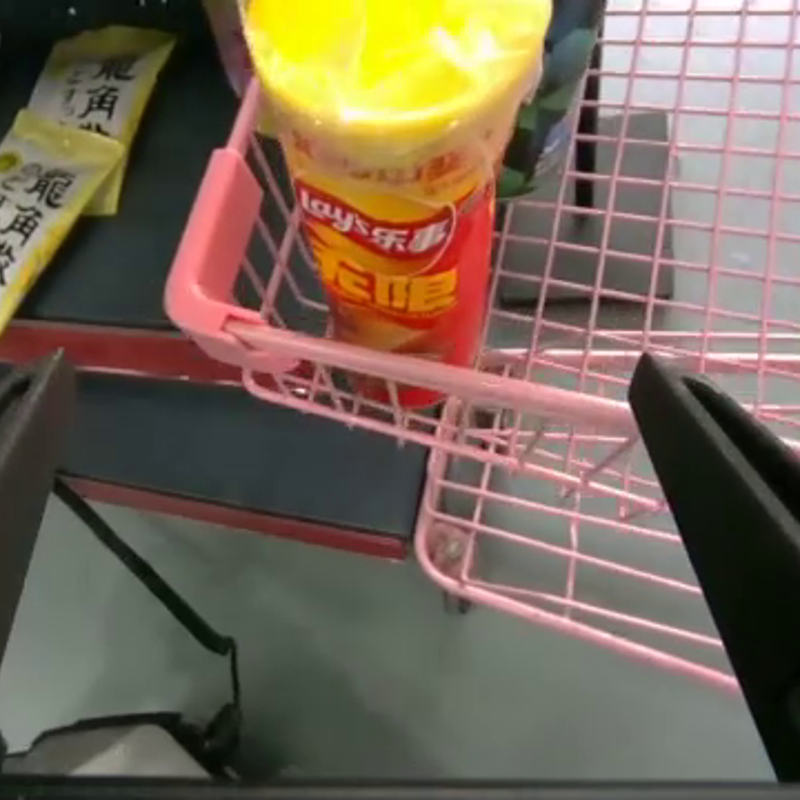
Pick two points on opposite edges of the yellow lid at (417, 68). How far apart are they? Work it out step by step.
Actual size ≈ 6.1 cm
Opposite edges: (256, 68), (536, 68)
Size in the image = 536 - 256 = 280 px
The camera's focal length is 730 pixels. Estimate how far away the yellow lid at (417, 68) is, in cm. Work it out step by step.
Distance = focal length * actual size / size in the image = 730 * 6.1 / 280 = 15.9 cm
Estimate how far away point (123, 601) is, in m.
1.03
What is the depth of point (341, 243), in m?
0.22
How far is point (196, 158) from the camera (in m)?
0.58
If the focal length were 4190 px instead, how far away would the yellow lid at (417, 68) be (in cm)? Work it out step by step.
Distance = focal length * actual size / size in the image = 4190 * 6.1 / 280 = 91.3 cm
